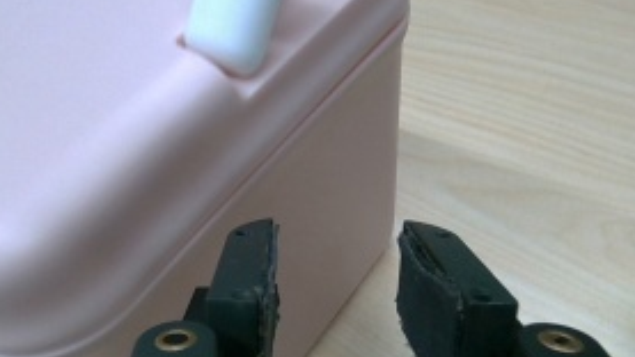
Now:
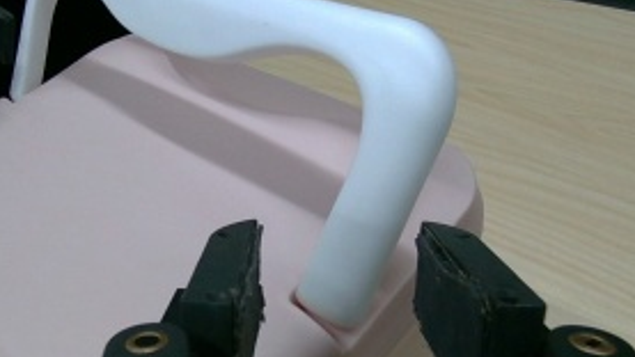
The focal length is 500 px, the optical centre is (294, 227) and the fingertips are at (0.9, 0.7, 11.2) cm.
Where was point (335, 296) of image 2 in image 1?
[227, 33]
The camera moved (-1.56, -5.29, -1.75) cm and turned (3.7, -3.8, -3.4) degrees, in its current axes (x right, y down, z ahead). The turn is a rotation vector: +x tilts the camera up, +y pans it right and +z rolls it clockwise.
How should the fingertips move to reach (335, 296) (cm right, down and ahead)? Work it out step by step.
Same point in image 1: (227, 33)
Lens distortion: small
Without the rotation = (227, 33) rotated by (-3.7, 3.8, 3.4) degrees = (272, 68)
Parallax in y = 68 - 296 = -228 px
Pixels from centre = 68 - 227 = -159 px
Depth = (focal length * move down - pixels from centre * move ahead) / parallax = (500 * (-5.29) - (-159) * (-1.75)) / (-228) = (-2645 - 278.25) / (-228) = -2923.25 / (-228) = 12.8 cm
Right of the camera = (x - centre x) * depth / focal length = (335 - 294) * 12.8 / 500 = 1.0 cm
Down from the camera = (y - centre y) * depth / focal length = (296 - 227) * 12.8 / 500 = 1.8 cm
Offset = (right, down, depth) - fingertips = (1.0, 1.8, 12.8) - (0.9, 0.7, 11.2) = (0.1, 1.1, 1.6) cm
Between the fingers? maybe
